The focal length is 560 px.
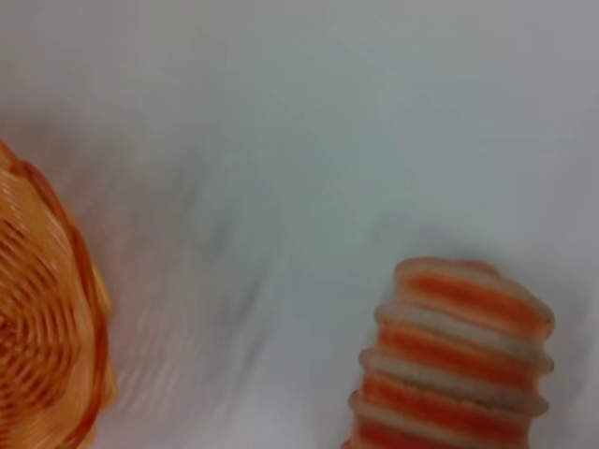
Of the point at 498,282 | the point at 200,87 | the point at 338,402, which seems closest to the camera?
the point at 498,282

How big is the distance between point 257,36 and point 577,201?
0.481 feet

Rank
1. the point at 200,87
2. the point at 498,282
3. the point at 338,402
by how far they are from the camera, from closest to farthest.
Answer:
1. the point at 498,282
2. the point at 338,402
3. the point at 200,87

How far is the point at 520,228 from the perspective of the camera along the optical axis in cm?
21.8

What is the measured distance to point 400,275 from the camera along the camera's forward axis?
20.3 cm

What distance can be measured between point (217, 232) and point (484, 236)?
105 millimetres

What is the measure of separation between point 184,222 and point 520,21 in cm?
16.1

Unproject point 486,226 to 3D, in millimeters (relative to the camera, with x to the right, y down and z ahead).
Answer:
(70, 0, 220)

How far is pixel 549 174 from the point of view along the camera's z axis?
8.71 inches

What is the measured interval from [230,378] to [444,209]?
0.10 m

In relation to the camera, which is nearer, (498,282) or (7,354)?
(498,282)

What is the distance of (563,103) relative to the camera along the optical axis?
8.92 inches

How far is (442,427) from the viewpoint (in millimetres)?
177

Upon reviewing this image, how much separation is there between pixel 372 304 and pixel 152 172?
4.17 inches

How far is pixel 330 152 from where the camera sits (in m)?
0.23

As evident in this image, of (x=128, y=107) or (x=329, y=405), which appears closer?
(x=329, y=405)

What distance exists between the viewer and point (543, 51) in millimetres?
232

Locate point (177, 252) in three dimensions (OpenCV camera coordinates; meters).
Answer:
(-0.052, 0.011, 0.230)

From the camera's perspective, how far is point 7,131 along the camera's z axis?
0.813 feet

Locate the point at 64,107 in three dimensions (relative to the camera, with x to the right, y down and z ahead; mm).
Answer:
(-104, -51, 248)

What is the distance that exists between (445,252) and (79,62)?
0.580ft

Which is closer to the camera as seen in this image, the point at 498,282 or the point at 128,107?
the point at 498,282

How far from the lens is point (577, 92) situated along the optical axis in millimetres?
227
